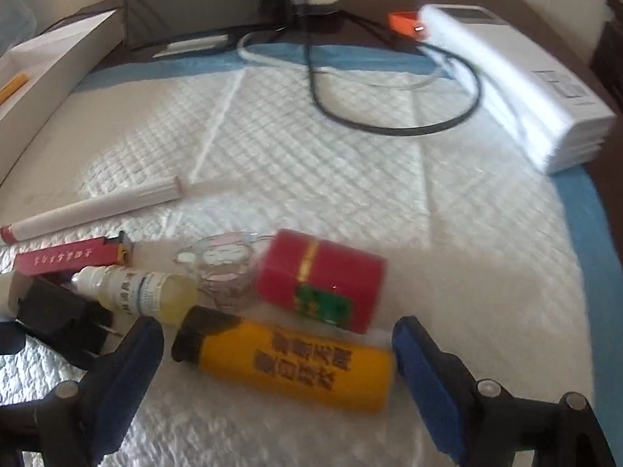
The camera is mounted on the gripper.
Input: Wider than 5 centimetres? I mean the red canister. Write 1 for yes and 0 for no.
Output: 0
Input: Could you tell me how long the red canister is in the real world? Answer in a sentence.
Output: The object referred to as the red canister is roughly 3.9 centimetres long.
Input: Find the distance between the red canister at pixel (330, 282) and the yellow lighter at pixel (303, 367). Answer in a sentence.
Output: The red canister at pixel (330, 282) and the yellow lighter at pixel (303, 367) are 2.9 centimetres apart.
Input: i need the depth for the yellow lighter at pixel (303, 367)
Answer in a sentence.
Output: The distance from the camera to the yellow lighter at pixel (303, 367) is 10.3 centimetres.
